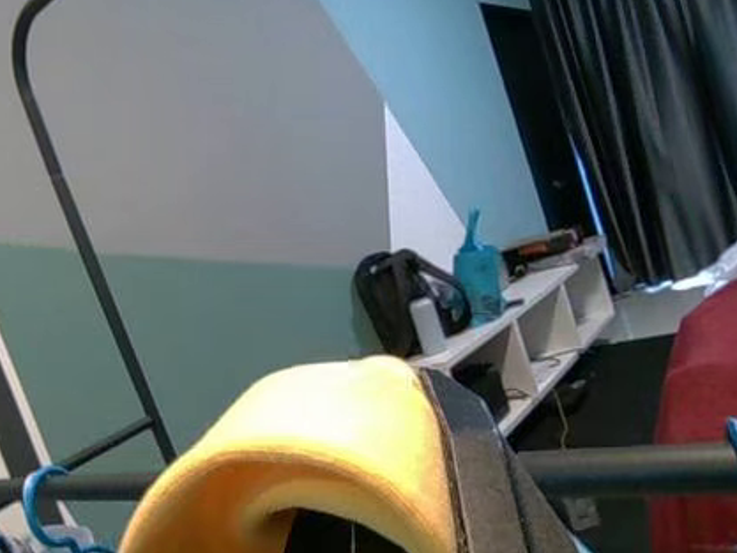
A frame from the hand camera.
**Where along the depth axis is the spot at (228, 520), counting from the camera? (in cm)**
approx. 7 centimeters

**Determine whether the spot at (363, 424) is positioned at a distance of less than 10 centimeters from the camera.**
yes

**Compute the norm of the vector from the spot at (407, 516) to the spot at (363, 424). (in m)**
approx. 0.01 meters

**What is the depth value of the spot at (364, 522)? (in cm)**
approx. 7 centimeters

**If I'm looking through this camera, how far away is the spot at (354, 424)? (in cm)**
approx. 7 centimeters

